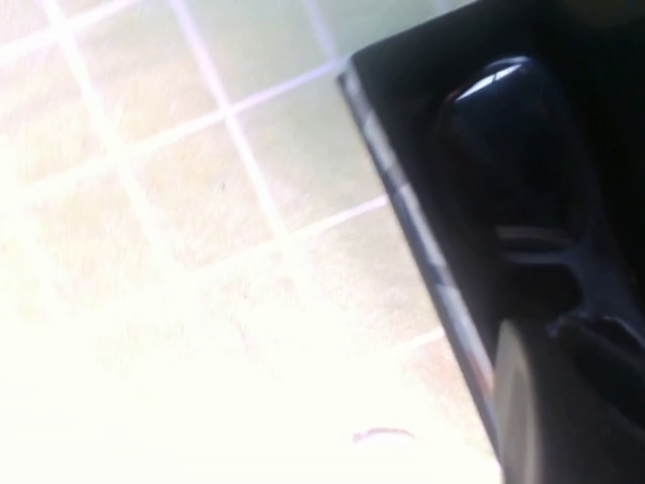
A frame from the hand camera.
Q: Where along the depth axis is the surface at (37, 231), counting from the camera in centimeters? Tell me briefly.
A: The depth is 21.1 cm.
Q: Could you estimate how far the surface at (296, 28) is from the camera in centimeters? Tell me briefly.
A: The surface at (296, 28) sits about 20.9 cm away.
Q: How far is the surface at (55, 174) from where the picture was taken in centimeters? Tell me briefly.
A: That's 21.1 cm.
